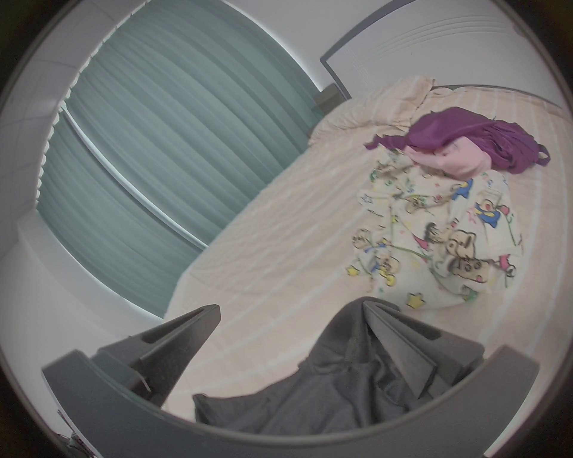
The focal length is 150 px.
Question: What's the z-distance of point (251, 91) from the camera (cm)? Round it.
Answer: 98 centimetres, roughly.

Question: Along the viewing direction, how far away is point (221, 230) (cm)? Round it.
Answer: Roughly 144 centimetres.

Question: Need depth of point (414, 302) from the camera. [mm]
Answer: It's about 142 millimetres away.

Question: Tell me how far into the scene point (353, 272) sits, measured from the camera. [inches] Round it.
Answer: The camera is 9 inches from point (353, 272).

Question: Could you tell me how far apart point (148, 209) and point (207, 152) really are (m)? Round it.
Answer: Around 0.76 metres, point to point.

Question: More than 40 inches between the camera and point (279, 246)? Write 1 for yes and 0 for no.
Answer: 0

